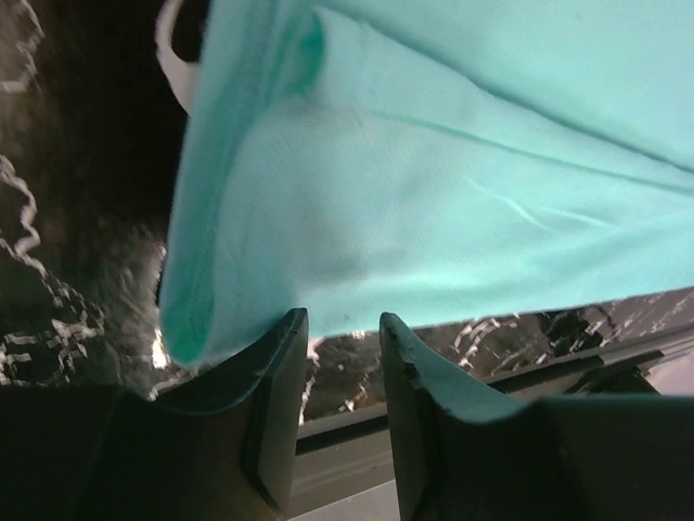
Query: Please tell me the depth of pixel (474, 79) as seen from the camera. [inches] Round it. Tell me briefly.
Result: From where the picture was taken, pixel (474, 79) is about 5 in away.
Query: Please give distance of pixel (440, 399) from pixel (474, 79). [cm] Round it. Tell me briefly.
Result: The distance separating pixel (440, 399) and pixel (474, 79) is roughly 9 cm.
